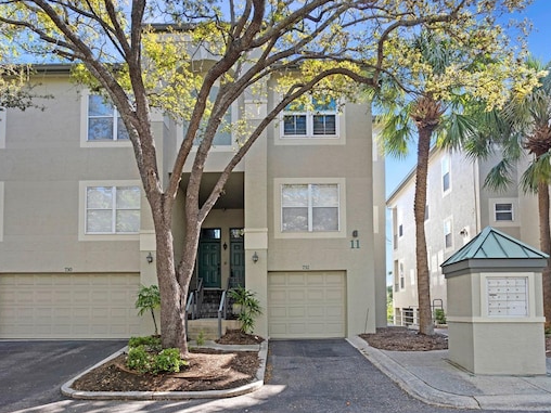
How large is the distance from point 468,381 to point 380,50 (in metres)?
6.02

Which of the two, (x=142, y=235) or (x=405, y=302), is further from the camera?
(x=405, y=302)

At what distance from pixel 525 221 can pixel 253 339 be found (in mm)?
10964

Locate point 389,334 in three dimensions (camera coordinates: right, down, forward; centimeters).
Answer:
(314, 352, 1488)

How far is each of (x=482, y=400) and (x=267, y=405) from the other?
120 inches

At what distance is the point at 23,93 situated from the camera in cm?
1364

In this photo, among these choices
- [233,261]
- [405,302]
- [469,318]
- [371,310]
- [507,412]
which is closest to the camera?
[507,412]

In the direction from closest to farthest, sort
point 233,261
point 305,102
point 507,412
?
point 507,412
point 305,102
point 233,261

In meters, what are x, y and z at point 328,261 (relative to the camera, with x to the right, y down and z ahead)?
(1.50, 1.58, 15.43)

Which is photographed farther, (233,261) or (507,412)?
(233,261)

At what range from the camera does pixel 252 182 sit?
15.3m

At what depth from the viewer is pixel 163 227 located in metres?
9.72

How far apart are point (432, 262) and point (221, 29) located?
1782cm

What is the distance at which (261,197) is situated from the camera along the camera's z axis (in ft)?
50.2

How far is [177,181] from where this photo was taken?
10029 millimetres

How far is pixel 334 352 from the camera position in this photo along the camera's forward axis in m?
12.5

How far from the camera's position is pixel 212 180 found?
16361mm

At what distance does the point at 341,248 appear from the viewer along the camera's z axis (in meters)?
15.5

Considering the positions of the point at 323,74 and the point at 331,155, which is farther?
the point at 331,155

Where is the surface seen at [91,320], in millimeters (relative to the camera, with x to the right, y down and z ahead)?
(-5310, 3289, 15533)

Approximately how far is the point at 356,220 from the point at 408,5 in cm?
693

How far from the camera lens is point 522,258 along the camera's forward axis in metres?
9.22

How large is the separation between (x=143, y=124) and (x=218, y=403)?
16.7ft
